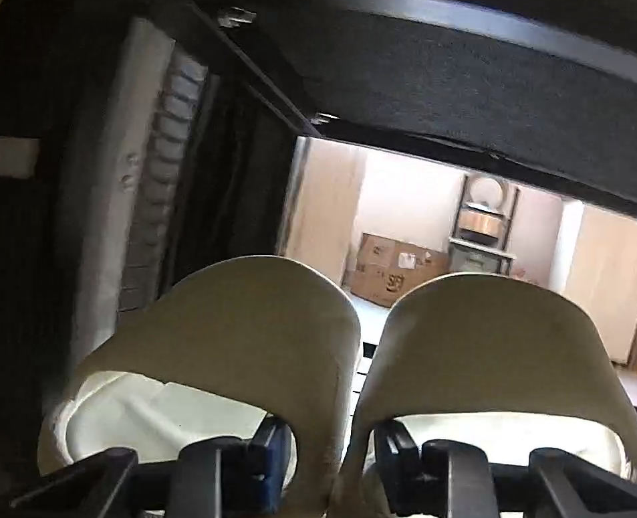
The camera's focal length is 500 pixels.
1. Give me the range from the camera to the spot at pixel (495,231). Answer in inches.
104.3 inches.
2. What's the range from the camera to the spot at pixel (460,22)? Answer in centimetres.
17.4 centimetres.
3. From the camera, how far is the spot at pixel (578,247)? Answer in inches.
89.3 inches.
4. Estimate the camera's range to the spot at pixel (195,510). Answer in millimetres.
68 millimetres.
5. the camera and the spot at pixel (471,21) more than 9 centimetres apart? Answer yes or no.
Yes.
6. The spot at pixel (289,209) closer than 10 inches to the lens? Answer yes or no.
No.
